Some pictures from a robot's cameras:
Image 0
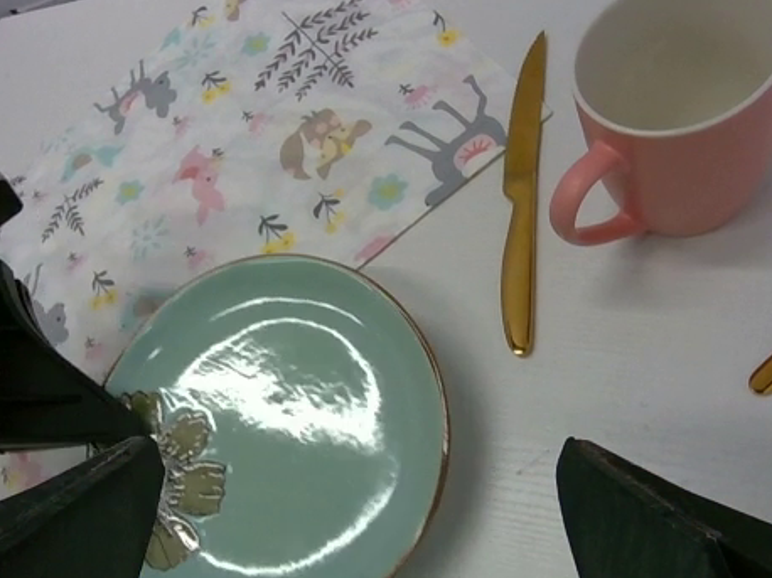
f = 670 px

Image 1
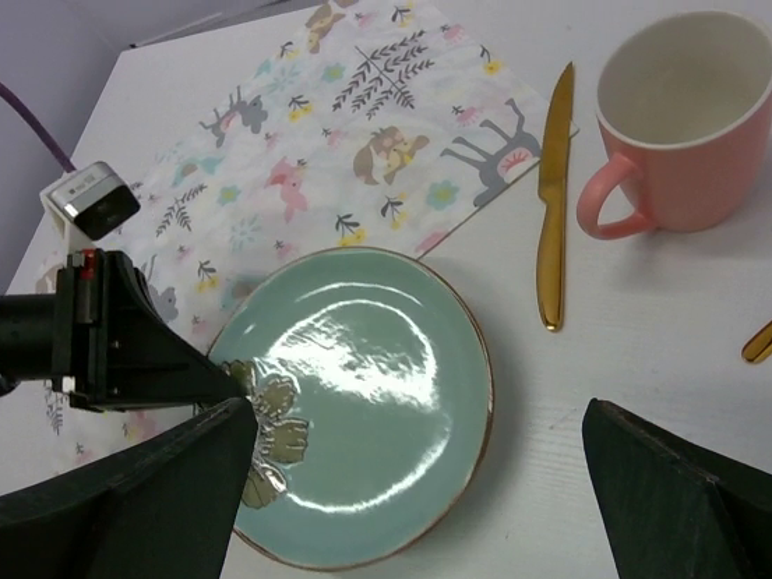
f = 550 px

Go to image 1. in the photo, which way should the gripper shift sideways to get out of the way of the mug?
Left
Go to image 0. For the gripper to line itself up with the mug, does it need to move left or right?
Right
